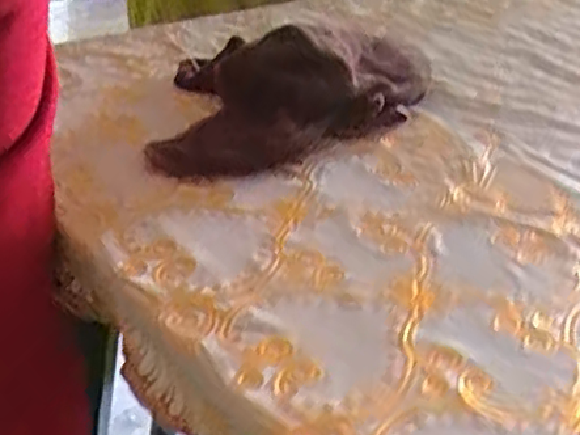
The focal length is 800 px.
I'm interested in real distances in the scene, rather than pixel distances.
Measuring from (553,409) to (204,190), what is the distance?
171 mm

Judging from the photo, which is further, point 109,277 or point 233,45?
point 233,45

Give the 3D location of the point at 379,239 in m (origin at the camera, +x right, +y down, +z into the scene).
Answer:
(0.037, 0.009, 0.336)

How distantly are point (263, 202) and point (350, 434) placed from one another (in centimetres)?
13.5

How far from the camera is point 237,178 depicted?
14.41 inches

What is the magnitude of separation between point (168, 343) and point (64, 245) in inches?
2.76

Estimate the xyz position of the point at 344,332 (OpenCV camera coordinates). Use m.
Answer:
(0.019, 0.041, 0.285)

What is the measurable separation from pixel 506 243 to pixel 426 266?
0.043 meters

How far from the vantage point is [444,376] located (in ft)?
0.874

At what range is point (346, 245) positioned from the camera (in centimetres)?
33.2

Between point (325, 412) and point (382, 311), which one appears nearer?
point (325, 412)

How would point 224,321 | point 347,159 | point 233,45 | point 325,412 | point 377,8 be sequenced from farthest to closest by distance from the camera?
1. point 377,8
2. point 233,45
3. point 347,159
4. point 224,321
5. point 325,412

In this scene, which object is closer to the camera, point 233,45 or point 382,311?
point 382,311

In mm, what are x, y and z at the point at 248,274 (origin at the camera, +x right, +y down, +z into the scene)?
(-16, 22, 305)

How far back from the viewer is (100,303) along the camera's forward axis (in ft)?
1.034

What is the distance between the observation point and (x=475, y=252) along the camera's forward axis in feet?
1.094

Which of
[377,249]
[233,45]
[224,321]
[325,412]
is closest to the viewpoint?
[325,412]

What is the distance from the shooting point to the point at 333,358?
0.271 m

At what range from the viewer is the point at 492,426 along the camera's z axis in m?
0.251

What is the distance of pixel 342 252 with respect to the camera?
0.325m

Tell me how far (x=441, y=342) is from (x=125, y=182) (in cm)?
15.6

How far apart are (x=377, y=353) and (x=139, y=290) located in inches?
3.46

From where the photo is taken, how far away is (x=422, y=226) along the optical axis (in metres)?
0.349
